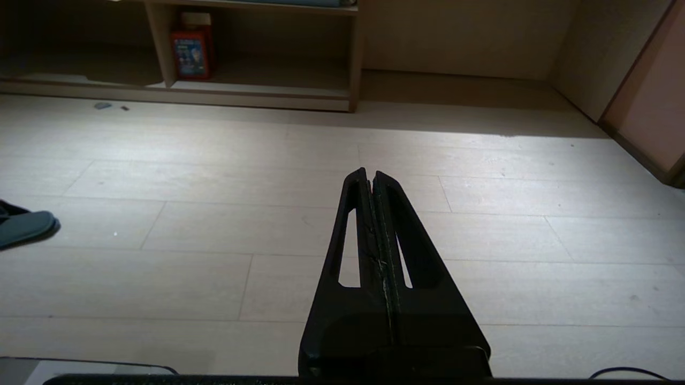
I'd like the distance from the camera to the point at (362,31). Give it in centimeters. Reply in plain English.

The point at (362,31) appears at a camera distance of 133.7 cm.

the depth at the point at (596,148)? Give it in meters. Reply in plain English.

The z-distance from the camera to the point at (596,148) is 1.462 m.

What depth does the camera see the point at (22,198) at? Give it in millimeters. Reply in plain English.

From the lens, the point at (22,198) is about 1021 mm away.

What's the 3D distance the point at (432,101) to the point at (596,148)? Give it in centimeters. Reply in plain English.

The point at (432,101) and the point at (596,148) are 73.0 cm apart.

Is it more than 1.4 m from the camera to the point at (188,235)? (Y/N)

N

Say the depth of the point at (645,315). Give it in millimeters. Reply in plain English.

Along the camera's viewing axis, the point at (645,315) is 848 mm out.

